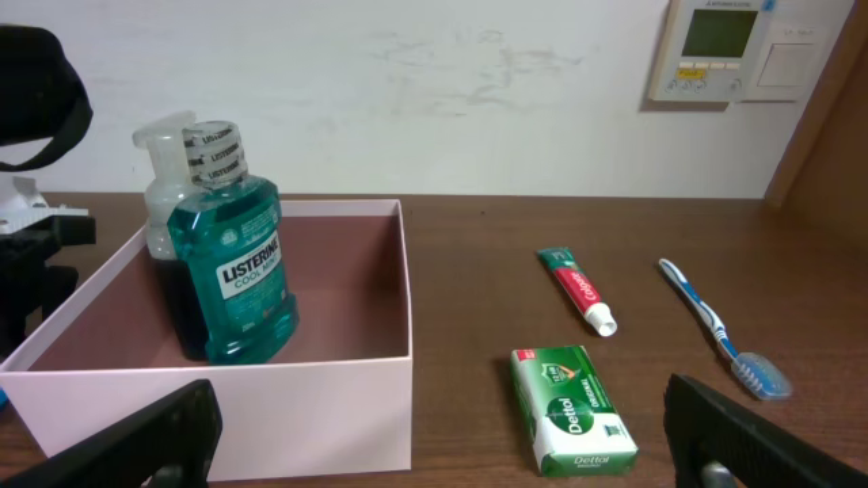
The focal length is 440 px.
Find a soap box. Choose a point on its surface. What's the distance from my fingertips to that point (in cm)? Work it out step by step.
Where the fingertips would meet: at (429, 403), depth ~ 9.5 cm
Soap box: at (579, 435), depth ~ 25.5 cm
Ahead = object depth - fingertip depth = 25.5 - 9.5 = 16.0 cm
Right of the fingertips ~ 8.7 cm
Down from the fingertips ~ 7.8 cm
Total distance = sqrt(ahead**2 + right**2 + down**2) = sqrt(16.0**2 + 8.7**2 + 7.8**2) = 19.8 cm
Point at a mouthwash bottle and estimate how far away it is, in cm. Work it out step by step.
Location: (224, 221)
Opposite edges: (176, 251), (277, 235)
Apparent span = sqrt((277 - 176)**2 + (251 - 235)**2) = 102 px
Real span ~ 6.1 cm
Distance = focal length * real span / apparent span = 440 * 6.1 / 102 = 26.3 cm
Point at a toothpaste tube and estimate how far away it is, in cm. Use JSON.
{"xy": [556, 256], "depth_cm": 46.4}
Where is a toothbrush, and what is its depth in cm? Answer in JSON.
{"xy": [761, 377], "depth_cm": 32.2}
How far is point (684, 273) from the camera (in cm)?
47.2
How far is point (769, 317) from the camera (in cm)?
40.7
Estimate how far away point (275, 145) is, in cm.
58.7
